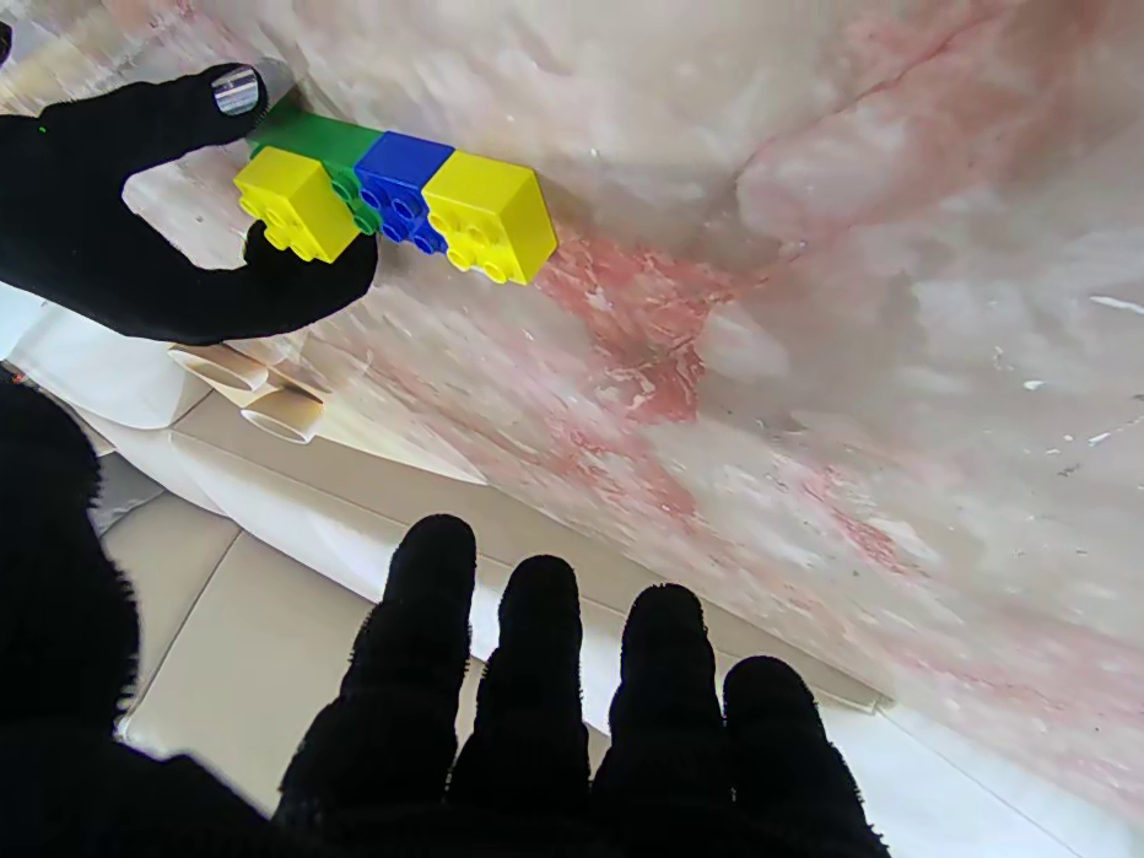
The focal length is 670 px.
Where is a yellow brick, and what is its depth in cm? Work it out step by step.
Location: (290, 198)
Endpoints: (257, 155), (337, 256)
Apparent size = √((337 − 257)² + (256 − 155)²) = 129 px
Real size ≈ 4.6 cm
Distance from the camera = focal length × real size / apparent size = 670 × 4.6 / 129 = 23.9 cm
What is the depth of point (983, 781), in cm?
41.7
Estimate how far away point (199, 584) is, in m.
0.699
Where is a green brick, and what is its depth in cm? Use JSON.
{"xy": [295, 130], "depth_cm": 24.6}
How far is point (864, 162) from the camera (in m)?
0.137
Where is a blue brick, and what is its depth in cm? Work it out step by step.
Location: (404, 157)
Endpoints: (398, 241), (406, 136)
Apparent size = √((406 − 398)² + (241 − 136)²) = 105 px
Real size ≈ 3.4 cm
Distance from the camera = focal length × real size / apparent size = 670 × 3.4 / 105 = 21.7 cm
